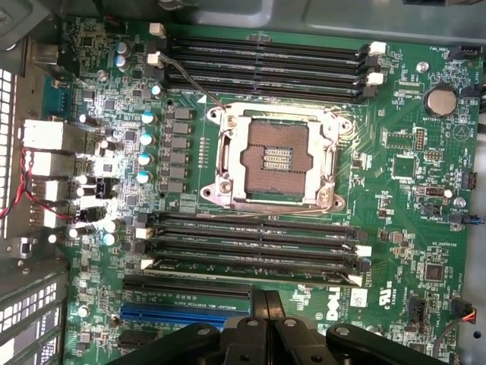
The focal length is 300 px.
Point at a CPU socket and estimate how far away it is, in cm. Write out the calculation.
Location: (276, 161)
Opposite edges: (217, 154), (335, 164)
Size in the image = √((335 − 217)² + (164 − 154)²) = 118 px
True size ≈ 8.3 cm
Depth = focal length × true size / size in the image = 300 × 8.3 / 118 = 21.1 cm
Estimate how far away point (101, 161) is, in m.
0.216
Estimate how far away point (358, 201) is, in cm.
21.5
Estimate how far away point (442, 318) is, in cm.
21.5
